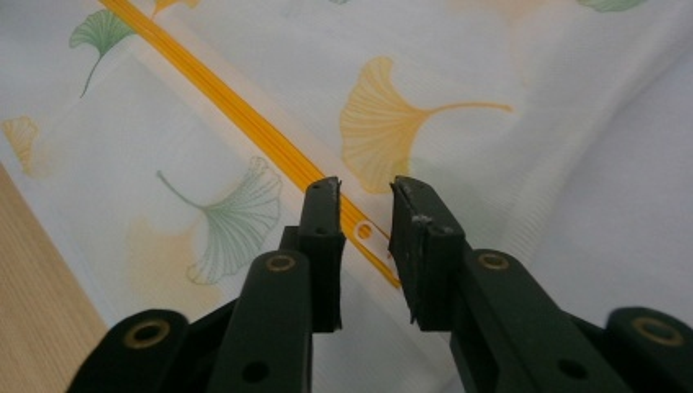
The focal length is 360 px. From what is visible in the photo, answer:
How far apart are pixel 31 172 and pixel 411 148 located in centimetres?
18.9

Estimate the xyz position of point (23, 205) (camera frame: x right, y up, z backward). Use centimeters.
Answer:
(-17.5, -0.5, -19.2)

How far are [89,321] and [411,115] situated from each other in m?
0.171

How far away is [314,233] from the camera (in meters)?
0.077

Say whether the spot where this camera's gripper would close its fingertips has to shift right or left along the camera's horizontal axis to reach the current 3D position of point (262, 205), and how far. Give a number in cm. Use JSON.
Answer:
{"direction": "left", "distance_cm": 4.2}

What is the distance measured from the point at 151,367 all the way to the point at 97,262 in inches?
5.09

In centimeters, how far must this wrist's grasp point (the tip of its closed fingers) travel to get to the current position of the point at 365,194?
2.4

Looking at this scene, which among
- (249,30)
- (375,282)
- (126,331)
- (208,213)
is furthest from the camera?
(249,30)

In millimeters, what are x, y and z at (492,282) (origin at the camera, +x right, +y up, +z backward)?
(26, -15, -64)

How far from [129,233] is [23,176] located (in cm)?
7.9

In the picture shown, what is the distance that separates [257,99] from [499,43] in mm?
105

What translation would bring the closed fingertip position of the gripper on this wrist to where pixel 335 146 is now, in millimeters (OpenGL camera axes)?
(-13, 27, -32)

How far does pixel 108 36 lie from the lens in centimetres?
19.7

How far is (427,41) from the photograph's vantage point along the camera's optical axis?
0.151 metres

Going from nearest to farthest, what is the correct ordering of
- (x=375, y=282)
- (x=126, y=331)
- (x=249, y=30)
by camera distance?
1. (x=126, y=331)
2. (x=375, y=282)
3. (x=249, y=30)

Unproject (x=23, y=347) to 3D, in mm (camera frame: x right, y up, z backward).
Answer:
(-151, -71, -166)

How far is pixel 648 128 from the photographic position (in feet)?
0.401

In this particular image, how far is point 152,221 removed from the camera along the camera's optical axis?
6.04 inches

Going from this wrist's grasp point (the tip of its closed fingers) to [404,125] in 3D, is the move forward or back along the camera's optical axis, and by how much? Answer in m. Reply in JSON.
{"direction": "forward", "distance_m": 0.028}

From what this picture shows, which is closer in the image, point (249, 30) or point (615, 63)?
point (615, 63)

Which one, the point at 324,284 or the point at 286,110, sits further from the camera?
the point at 286,110

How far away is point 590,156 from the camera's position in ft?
0.403

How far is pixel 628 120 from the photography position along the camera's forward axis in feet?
0.408

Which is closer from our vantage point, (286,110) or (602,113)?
(602,113)

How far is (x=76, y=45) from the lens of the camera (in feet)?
0.661

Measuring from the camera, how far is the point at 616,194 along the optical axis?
0.117m

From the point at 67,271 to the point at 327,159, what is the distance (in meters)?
0.142
